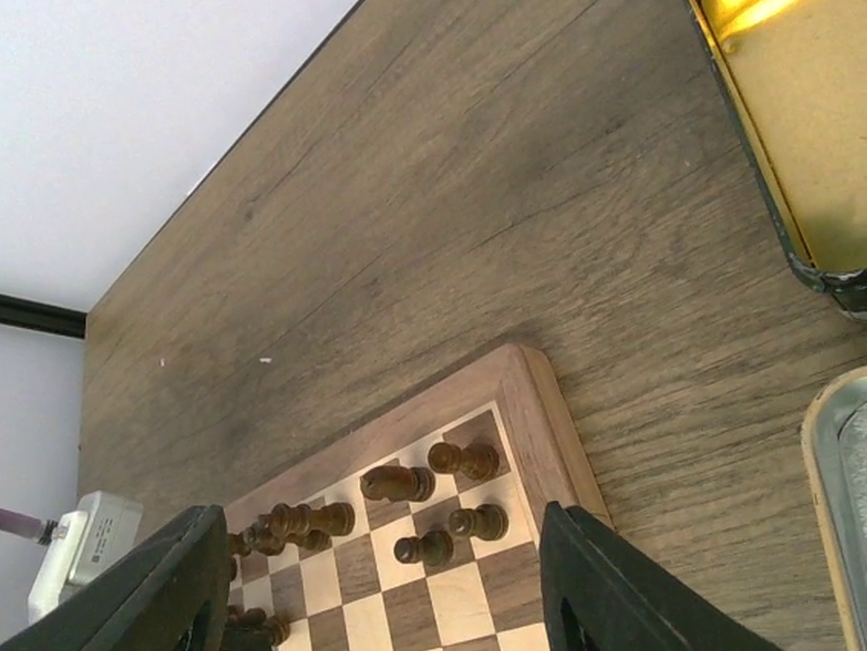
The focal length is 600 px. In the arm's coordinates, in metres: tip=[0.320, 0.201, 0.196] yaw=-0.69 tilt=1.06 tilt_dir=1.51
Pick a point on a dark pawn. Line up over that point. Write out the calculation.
Dark pawn: pixel (477, 460)
Going straight down, the gripper lands at: (750, 543)
Error right in the image ≈ -0.090 m
Error up in the image ≈ 0.034 m
Image right, in the arm's axes = (cos(yaw), sin(yaw)) = (cos(-0.69), sin(-0.69)) = (0.771, -0.637)
Image up, in the arm's axes = (-sin(yaw), cos(yaw)) = (0.637, 0.771)
Move = error right * image right + error up * image up = -0.090 * (0.771, -0.637) + 0.034 * (0.637, 0.771) = (-0.048, 0.084) m
Target = tip + move = (0.320, 0.201) + (-0.048, 0.084) = (0.272, 0.285) m
Distance to move = sqrt((-0.048)^2 + 0.084^2) = 0.097 m
Lined up to begin with (within 0.02 m)? 0.097 >= 0.02, so no
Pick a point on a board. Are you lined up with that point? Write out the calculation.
Board: pixel (382, 627)
Going straight down, the gripper lands at: (750, 543)
Error right in the image ≈ -0.162 m
Error up in the image ≈ -0.039 m
Image right, in the arm's axes = (cos(yaw), sin(yaw)) = (cos(-0.69), sin(-0.69)) = (0.771, -0.637)
Image up, in the arm's axes = (-sin(yaw), cos(yaw)) = (0.637, 0.771)
Move = error right * image right + error up * image up = -0.162 * (0.771, -0.637) + (-0.039) * (0.637, 0.771) = (-0.150, 0.073) m
Target = tip + move = (0.320, 0.201) + (-0.150, 0.073) = (0.170, 0.274) m
Distance to move = sqrt((-0.150)^2 + 0.073^2) = 0.167 m
Lined up (within 0.02 m)? 0.167 >= 0.02, so no
